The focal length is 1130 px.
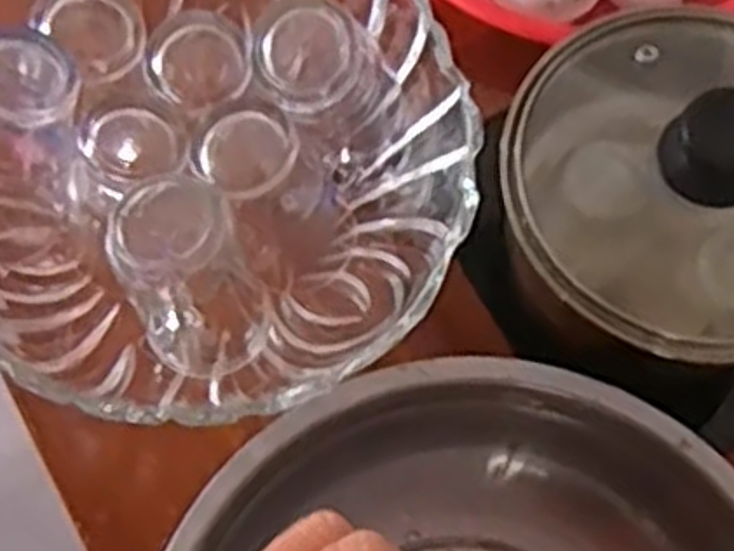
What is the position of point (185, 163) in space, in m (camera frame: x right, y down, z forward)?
(-0.070, -0.043, 0.438)

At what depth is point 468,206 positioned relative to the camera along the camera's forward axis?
0.450m

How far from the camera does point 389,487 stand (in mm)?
498

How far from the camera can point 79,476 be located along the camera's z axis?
503 mm

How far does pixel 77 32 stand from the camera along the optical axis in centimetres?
46.0

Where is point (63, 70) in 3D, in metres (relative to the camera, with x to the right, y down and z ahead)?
(-0.111, -0.074, 0.411)

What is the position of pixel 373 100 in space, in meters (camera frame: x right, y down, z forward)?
(0.003, -0.078, 0.511)

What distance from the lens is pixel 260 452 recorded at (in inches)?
17.48

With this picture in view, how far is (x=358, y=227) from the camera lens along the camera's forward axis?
510 mm

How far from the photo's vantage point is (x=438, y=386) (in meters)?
0.460

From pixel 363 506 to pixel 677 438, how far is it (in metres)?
0.139

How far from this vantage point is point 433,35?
0.493 m

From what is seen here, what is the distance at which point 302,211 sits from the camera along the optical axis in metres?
0.506

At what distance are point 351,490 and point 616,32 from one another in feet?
0.776

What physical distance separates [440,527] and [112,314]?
17.4cm

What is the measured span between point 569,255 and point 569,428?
0.339 feet
